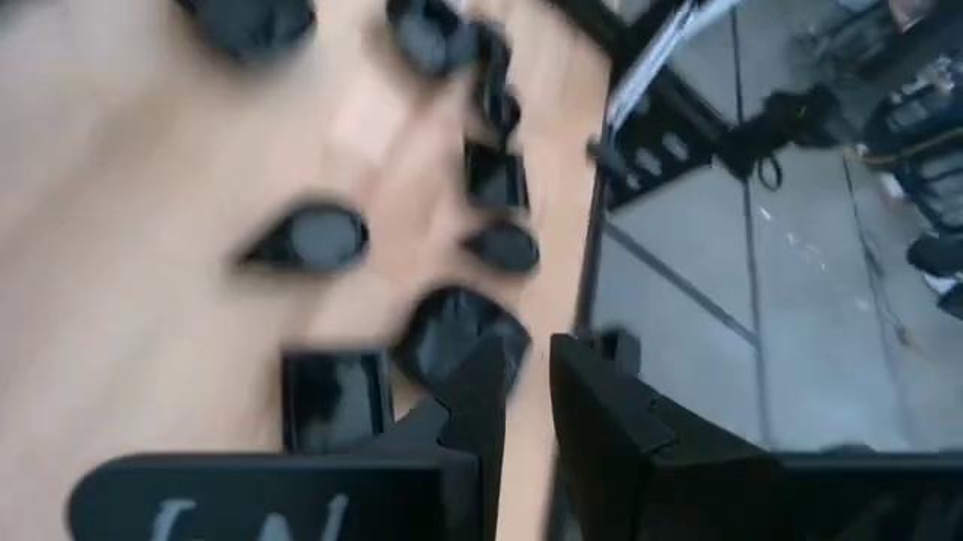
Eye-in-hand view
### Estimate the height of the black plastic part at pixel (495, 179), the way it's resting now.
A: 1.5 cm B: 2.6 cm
A

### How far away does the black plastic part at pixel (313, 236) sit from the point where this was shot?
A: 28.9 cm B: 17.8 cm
A

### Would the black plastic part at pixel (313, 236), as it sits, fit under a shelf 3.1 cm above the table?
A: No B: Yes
B

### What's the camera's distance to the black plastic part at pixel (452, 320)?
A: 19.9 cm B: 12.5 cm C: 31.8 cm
C

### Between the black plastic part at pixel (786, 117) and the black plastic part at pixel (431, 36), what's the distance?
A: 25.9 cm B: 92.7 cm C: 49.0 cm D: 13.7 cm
C

